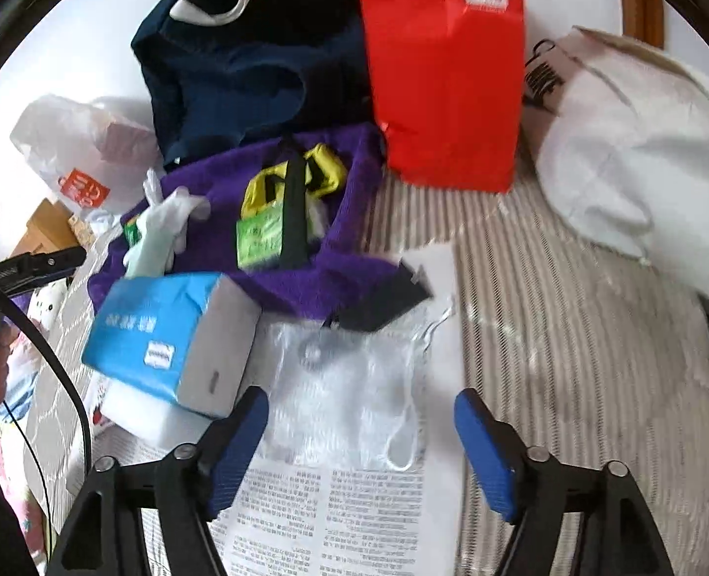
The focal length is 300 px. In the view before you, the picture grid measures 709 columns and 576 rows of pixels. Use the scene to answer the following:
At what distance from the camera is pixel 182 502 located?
49 millimetres

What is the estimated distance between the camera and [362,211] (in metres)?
0.246

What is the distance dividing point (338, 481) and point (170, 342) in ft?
0.418

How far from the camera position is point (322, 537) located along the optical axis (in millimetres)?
123

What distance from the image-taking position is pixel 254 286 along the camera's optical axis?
19.9 centimetres

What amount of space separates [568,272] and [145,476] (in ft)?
0.856

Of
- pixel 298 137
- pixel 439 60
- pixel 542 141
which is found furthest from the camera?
pixel 298 137

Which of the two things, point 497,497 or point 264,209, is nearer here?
point 497,497

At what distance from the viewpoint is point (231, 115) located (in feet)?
1.183

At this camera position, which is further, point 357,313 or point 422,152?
point 422,152

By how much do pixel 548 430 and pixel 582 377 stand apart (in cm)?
4.2

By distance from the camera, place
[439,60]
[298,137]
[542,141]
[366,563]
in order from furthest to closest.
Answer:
[298,137] → [542,141] → [439,60] → [366,563]

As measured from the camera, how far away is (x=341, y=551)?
11.6cm

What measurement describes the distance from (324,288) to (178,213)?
0.200 meters

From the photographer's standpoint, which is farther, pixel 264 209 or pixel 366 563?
pixel 264 209

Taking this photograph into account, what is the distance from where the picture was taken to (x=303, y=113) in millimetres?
264

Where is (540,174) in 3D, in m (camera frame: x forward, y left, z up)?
(0.219, -0.164, 0.105)

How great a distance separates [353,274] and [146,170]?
467mm

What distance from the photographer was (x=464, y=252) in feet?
0.703

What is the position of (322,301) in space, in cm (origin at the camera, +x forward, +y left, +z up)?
(19.2, 2.0, -0.9)

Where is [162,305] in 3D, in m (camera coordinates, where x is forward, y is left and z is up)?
(0.173, 0.129, -0.010)

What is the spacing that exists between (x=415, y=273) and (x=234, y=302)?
4.92 inches

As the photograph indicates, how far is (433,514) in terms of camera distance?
0.395ft
